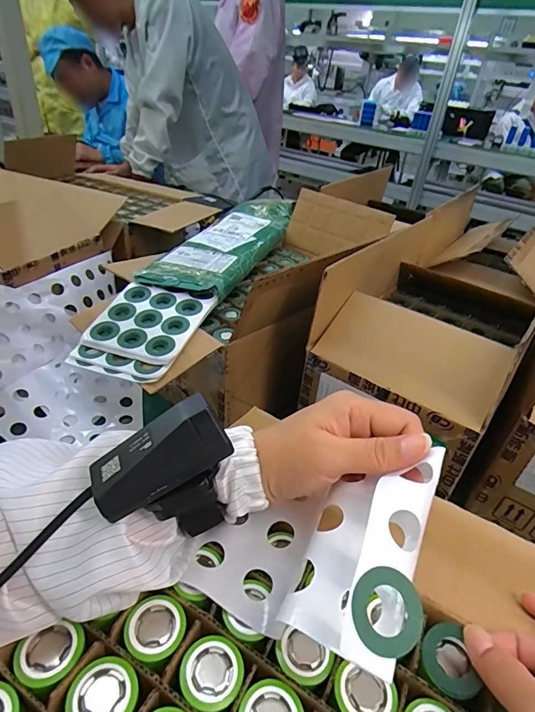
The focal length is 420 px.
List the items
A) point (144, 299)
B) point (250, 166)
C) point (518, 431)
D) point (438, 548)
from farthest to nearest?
1. point (250, 166)
2. point (144, 299)
3. point (518, 431)
4. point (438, 548)

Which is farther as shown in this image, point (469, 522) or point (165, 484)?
point (469, 522)

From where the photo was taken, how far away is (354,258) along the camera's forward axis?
1.500ft

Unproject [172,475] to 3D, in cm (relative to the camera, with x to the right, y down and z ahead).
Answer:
(-4.7, 5.9, 20.7)

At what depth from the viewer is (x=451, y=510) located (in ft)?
1.000

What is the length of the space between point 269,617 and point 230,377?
0.283 m

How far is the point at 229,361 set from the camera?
1.557ft

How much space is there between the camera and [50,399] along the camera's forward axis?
1.818 feet

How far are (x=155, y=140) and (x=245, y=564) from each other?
132.9 cm

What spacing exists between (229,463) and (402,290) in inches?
19.55

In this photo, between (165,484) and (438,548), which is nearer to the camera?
(165,484)

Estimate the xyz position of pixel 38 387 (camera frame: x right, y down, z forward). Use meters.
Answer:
(-0.301, 0.041, 0.550)

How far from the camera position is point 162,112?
1.210 m

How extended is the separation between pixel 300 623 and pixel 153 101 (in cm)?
131.9

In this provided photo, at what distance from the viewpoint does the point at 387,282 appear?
0.585 meters

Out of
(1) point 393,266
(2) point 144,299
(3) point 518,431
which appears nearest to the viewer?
(3) point 518,431

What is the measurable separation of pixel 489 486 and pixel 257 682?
33.5 cm

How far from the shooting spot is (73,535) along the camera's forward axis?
8.38 inches

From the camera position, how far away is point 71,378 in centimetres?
58.1

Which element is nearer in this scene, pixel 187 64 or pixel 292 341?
pixel 292 341

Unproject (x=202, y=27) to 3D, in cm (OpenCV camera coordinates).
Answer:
(-18.6, -94.1, 119.6)

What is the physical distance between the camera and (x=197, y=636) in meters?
0.229

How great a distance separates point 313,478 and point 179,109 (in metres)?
1.364
